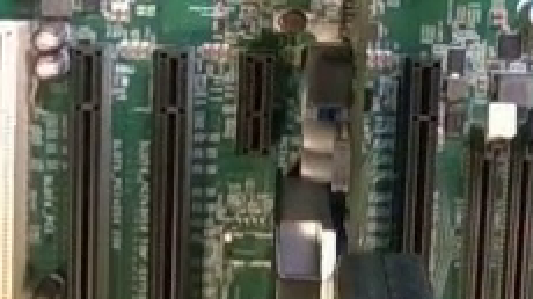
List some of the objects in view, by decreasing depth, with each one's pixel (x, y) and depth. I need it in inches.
- black memory slot: [418, 110], 8.9 in
- black memory slot: [258, 68], 8.9 in

